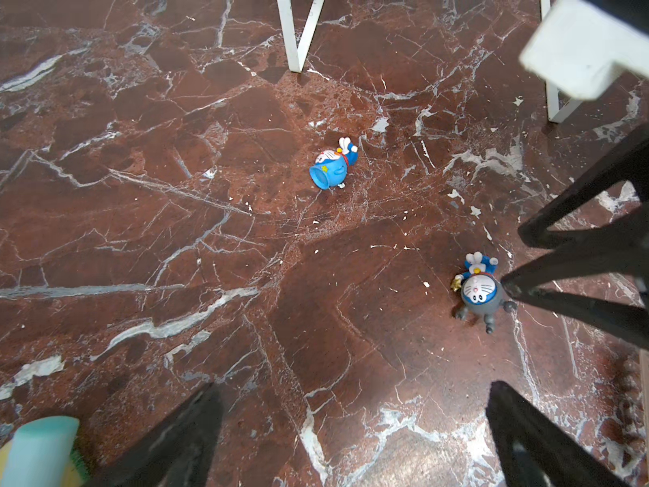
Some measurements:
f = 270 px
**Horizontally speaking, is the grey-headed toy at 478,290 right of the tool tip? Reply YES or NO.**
YES

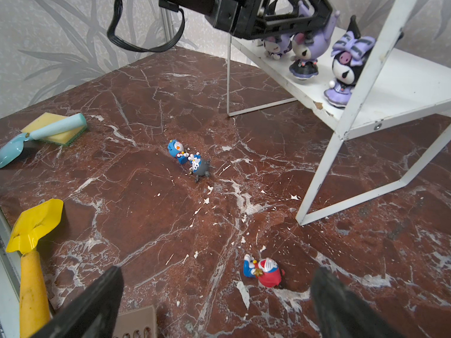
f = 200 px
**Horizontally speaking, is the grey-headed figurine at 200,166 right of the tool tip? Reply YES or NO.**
NO

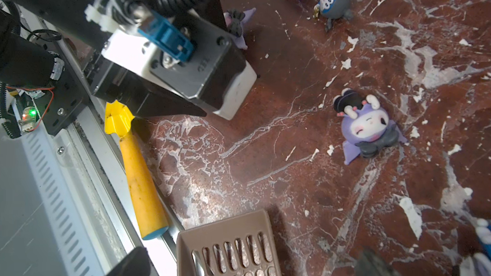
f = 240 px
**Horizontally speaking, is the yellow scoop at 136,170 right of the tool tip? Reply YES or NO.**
NO

